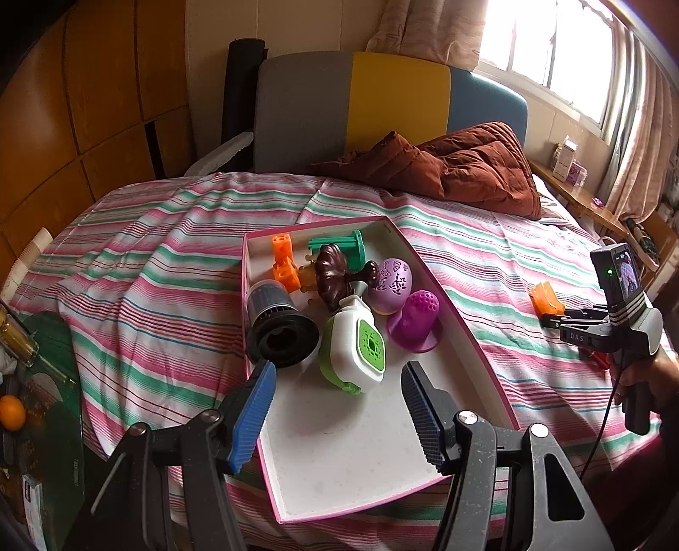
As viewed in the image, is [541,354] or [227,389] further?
[541,354]

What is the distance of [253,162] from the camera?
943mm

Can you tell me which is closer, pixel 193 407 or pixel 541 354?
pixel 193 407

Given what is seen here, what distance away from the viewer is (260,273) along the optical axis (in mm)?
292

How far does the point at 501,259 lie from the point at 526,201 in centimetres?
24.4

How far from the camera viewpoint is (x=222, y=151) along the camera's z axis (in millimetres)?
703

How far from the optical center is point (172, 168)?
3.144 feet

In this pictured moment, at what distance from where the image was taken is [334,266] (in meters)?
0.229

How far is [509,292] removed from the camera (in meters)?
0.298

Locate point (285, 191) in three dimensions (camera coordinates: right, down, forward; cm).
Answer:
(-9.3, -18.9, 43.5)

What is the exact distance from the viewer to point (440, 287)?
9.73 inches

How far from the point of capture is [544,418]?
17.8 cm

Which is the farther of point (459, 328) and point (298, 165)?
point (298, 165)

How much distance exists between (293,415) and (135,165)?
1.163 meters

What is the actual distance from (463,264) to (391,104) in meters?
0.779

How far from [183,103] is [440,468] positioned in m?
1.554

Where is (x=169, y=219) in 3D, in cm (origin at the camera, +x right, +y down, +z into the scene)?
(-30.3, -13.8, 38.4)

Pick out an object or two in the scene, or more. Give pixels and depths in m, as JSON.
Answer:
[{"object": "pink-walled white tray", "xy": [459, 324], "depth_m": 0.224}, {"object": "brown quilt", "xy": [463, 170], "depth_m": 0.432}, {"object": "purple cone", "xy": [416, 322], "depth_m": 0.223}, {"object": "grey-yellow-blue headboard", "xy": [382, 106], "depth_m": 0.757}, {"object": "black cylinder", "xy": [278, 326], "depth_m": 0.187}, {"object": "purple egg", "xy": [391, 284], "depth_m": 0.246}]
